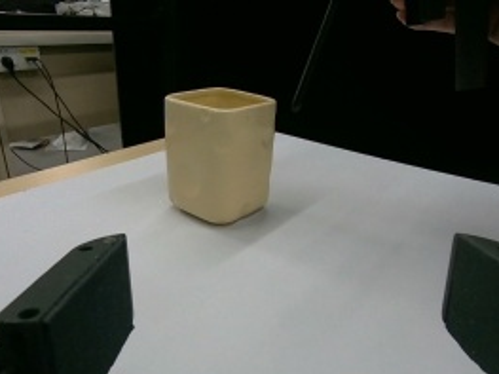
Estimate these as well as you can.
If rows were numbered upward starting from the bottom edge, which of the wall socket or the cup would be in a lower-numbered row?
the cup
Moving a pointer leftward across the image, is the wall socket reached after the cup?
yes
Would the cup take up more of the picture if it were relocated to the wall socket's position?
no
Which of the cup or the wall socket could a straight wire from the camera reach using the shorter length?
the cup
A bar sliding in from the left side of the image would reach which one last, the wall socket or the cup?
the cup
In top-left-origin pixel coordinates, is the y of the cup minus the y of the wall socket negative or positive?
positive
